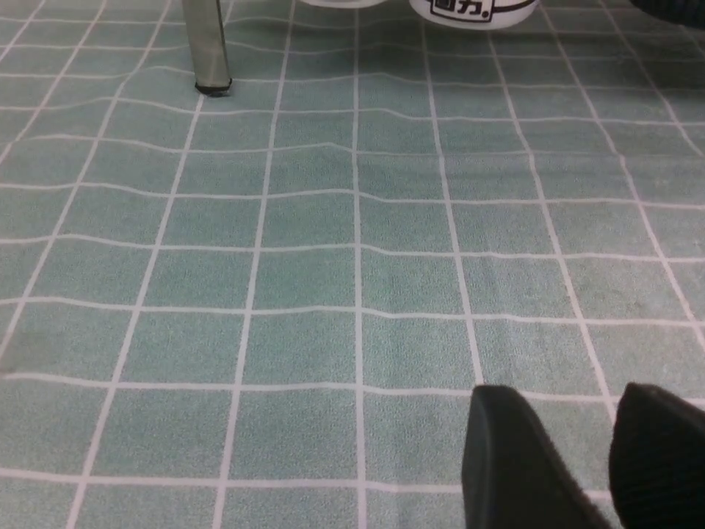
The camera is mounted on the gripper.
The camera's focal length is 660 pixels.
Of the surface at x=278, y=256 and the surface at x=135, y=359, which is a longer way from the camera? The surface at x=278, y=256
What's the 3D distance the surface at x=411, y=433 to the surface at x=437, y=247? 109 mm
Of the surface at x=437, y=247 and the surface at x=411, y=433, which has the smaller depth? The surface at x=411, y=433
What depth would a depth sensor at the camera report for the surface at x=609, y=236? 341 mm
Length of the straight line joining the surface at x=371, y=462 and the surface at x=135, y=359? 108 mm
Of the two, the surface at x=159, y=151 and the surface at x=371, y=462, which is closest to the camera? The surface at x=371, y=462
How far would I have to move to get from the surface at x=159, y=151 to the surface at x=278, y=256 in a straight line? 120 mm
